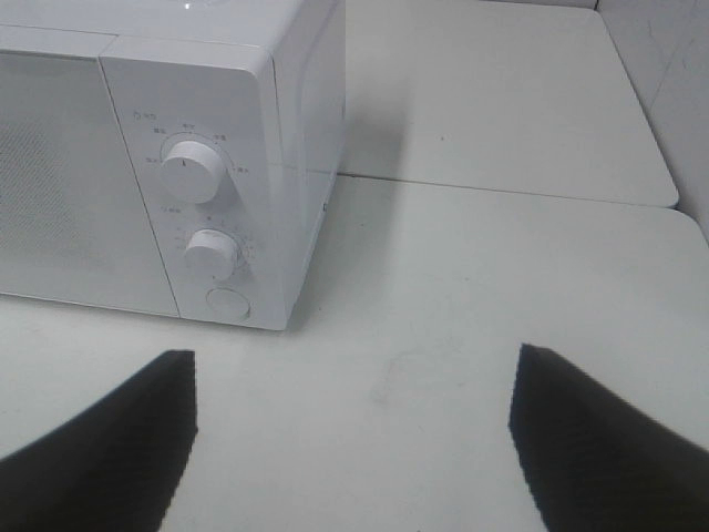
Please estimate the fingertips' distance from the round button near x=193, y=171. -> ~9.7 inches
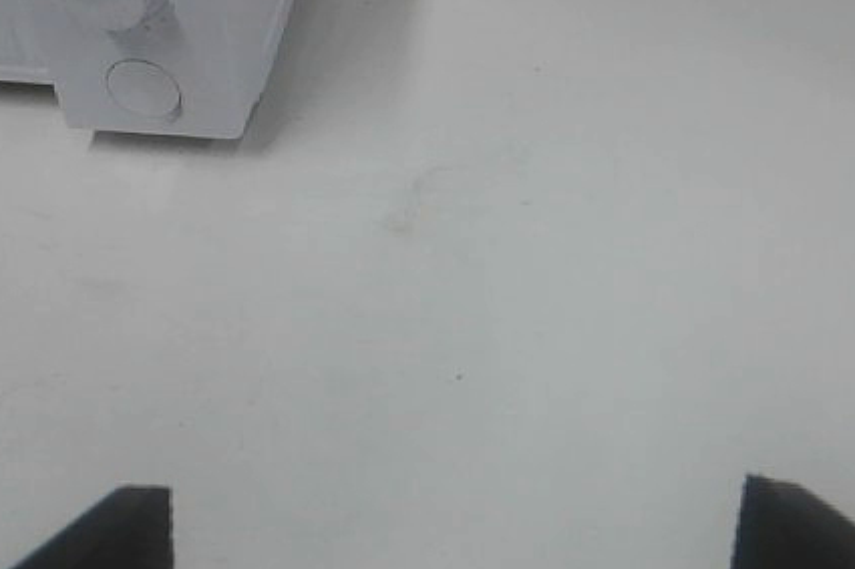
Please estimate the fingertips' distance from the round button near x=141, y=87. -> ~17.1 inches
